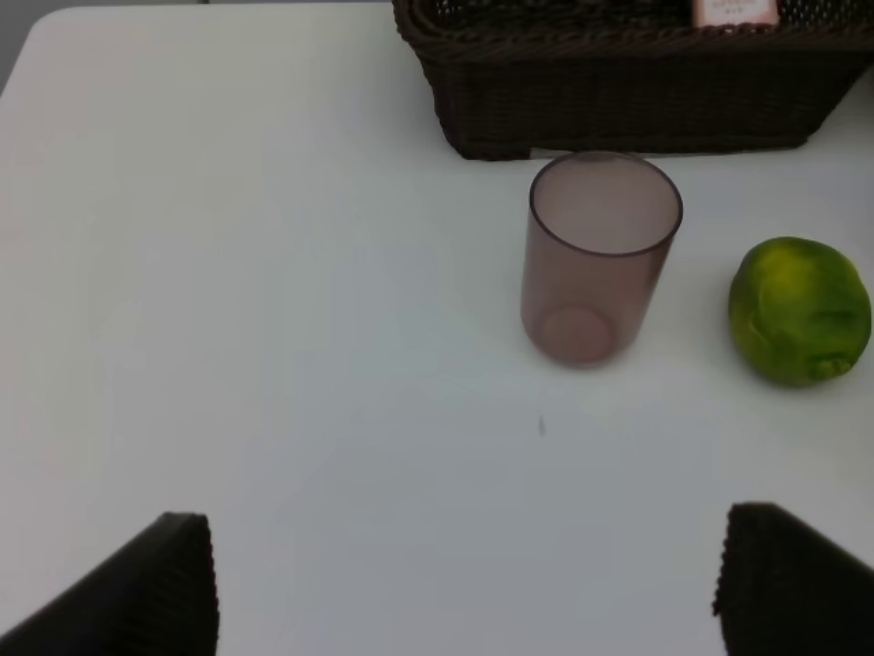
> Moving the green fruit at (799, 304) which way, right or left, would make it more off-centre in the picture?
right
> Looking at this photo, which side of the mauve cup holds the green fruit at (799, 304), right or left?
right
